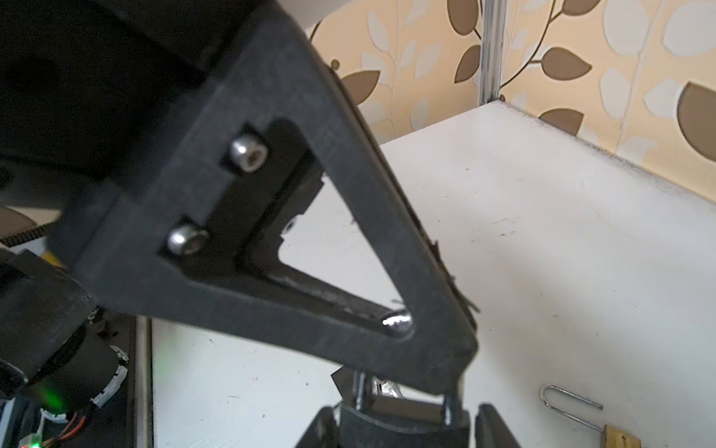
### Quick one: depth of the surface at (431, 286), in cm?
7.2 centimetres

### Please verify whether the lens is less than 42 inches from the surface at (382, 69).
yes

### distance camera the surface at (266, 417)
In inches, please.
13.1 inches

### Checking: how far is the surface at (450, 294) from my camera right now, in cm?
7.2 centimetres

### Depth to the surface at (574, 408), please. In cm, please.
27.6 centimetres

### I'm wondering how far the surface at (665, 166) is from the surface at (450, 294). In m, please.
0.629 metres

